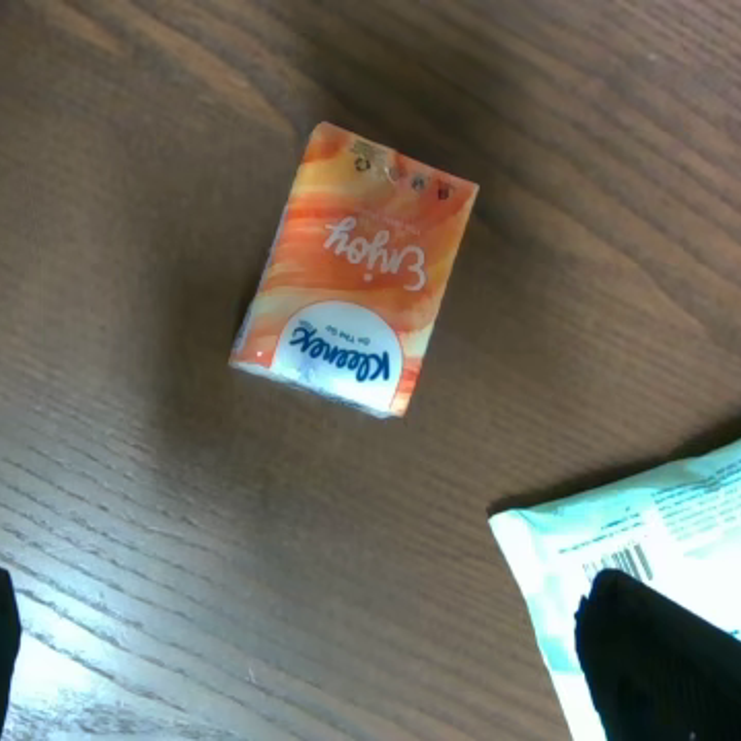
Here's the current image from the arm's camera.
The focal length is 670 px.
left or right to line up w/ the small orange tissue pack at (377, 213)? right
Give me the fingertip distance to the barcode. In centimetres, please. 15.5 cm
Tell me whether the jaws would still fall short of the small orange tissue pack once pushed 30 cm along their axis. no
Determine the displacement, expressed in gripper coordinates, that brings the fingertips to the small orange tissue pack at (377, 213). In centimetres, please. 2.5 cm to the right; 2.8 cm up; 12.3 cm forward
